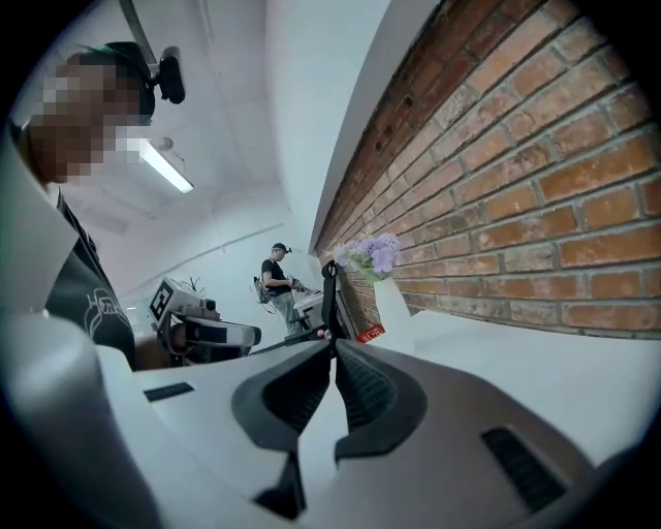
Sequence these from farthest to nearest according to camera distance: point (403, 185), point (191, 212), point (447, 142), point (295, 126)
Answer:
point (191, 212) > point (295, 126) > point (403, 185) > point (447, 142)

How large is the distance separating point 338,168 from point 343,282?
1155 mm

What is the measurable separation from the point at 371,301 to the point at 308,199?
901 millimetres

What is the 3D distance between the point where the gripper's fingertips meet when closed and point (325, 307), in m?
1.422

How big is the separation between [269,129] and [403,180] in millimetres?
2479

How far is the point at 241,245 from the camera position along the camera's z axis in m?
2.575

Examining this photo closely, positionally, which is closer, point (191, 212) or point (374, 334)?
point (374, 334)

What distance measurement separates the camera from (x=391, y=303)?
14.04 inches

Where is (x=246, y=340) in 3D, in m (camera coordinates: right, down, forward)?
(-0.111, 0.097, 0.173)

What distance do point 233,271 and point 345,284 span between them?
2.098 m

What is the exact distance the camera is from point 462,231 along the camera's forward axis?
323 millimetres

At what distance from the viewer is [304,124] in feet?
2.093

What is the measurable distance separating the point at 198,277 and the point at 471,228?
342.7 centimetres

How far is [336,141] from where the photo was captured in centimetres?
45.9

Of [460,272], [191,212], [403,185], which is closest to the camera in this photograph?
[460,272]

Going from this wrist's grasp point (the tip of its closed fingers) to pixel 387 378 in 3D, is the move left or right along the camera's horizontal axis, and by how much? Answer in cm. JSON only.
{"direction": "right", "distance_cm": 3.0}

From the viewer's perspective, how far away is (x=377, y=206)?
63.0cm

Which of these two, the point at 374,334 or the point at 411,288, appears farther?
the point at 374,334

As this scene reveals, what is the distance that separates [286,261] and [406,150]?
2582 millimetres

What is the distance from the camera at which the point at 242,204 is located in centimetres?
264.3

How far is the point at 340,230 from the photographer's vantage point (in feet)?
3.894

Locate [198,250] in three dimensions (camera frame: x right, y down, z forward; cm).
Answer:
(-247.6, -25.9, 235.5)

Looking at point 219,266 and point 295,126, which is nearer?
point 295,126

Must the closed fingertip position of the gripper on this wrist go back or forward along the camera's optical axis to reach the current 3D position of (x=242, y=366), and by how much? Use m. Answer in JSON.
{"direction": "back", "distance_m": 0.050}

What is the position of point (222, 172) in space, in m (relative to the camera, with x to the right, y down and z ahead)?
(-1.924, -1.616, 2.150)

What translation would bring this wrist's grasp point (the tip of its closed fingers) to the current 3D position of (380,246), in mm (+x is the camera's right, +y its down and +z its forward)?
(109, -92, 219)

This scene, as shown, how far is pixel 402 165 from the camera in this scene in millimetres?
421
